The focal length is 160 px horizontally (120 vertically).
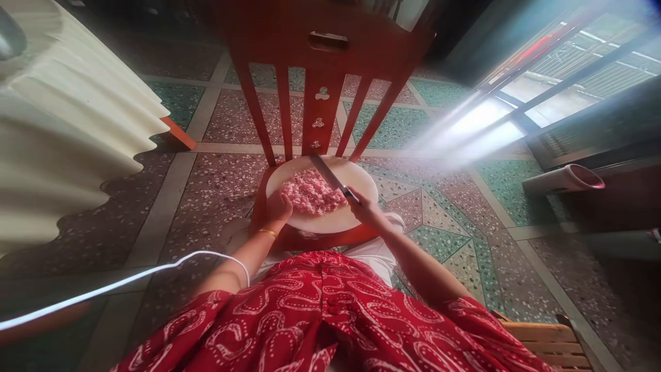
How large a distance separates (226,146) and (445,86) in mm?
2947

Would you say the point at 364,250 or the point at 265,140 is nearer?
the point at 265,140

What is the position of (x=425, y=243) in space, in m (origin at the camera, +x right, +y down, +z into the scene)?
(0.586, 0.485, 1.005)

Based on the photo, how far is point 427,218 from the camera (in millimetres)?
1112

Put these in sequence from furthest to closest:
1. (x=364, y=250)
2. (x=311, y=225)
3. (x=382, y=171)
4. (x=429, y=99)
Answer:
1. (x=429, y=99)
2. (x=382, y=171)
3. (x=364, y=250)
4. (x=311, y=225)

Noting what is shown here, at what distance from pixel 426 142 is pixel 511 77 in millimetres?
2454

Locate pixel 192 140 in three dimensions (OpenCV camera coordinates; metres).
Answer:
(-0.865, -0.358, 1.017)

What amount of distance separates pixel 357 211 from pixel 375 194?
0.728ft

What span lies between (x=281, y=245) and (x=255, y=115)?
0.802 metres

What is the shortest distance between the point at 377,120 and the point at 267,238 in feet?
1.730

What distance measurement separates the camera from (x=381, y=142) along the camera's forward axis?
1422mm

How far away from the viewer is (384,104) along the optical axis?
1.515 feet

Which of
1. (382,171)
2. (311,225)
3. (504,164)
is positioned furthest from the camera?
(504,164)

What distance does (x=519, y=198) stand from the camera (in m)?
1.498

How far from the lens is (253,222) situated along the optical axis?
485mm

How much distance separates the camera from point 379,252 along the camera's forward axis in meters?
0.522

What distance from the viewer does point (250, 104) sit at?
1.266 ft

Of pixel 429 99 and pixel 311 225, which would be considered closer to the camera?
pixel 311 225

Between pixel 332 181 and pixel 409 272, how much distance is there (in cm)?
29.2

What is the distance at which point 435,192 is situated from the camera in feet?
4.115

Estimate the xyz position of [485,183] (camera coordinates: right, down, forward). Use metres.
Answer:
(1.407, -0.006, 1.474)

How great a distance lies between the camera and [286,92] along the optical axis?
411mm
